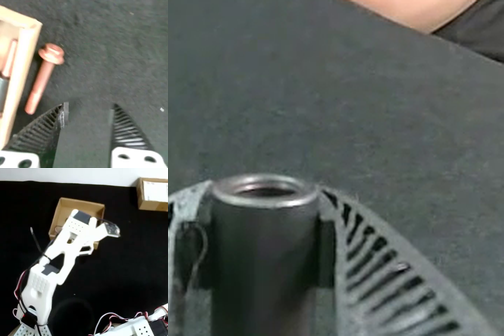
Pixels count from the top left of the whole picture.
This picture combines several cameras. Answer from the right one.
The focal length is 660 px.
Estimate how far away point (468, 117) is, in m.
0.356
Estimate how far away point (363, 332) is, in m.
0.090
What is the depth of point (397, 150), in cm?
32.7
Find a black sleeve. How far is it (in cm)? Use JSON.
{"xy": [261, 273], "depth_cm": 11.7}
